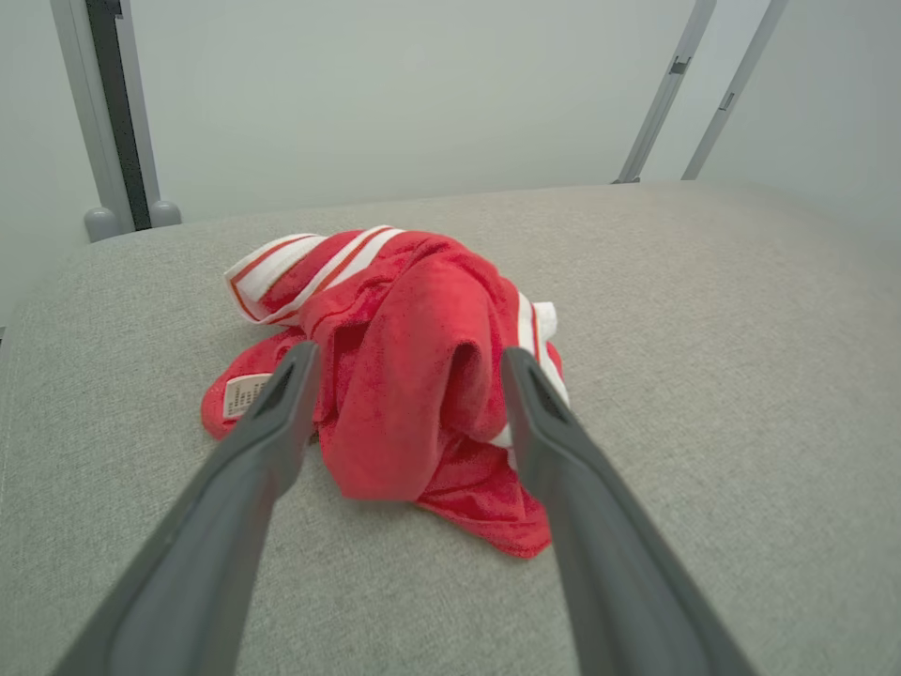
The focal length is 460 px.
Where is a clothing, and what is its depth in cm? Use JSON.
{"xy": [410, 311], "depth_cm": 15.9}
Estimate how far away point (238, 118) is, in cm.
62.4
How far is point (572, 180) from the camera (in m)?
1.051
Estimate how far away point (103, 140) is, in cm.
56.5
